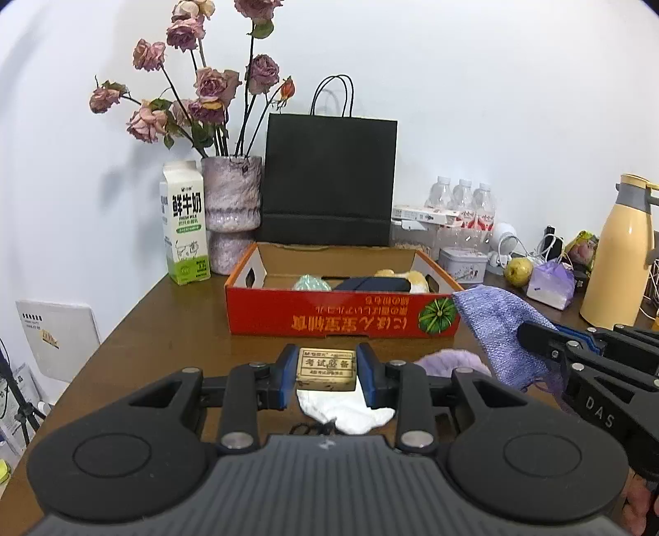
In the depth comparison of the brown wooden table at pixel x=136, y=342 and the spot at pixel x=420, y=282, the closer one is the brown wooden table at pixel x=136, y=342.
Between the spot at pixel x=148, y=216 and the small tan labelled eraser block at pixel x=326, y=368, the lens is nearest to the small tan labelled eraser block at pixel x=326, y=368.
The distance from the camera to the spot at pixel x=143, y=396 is 74 mm.
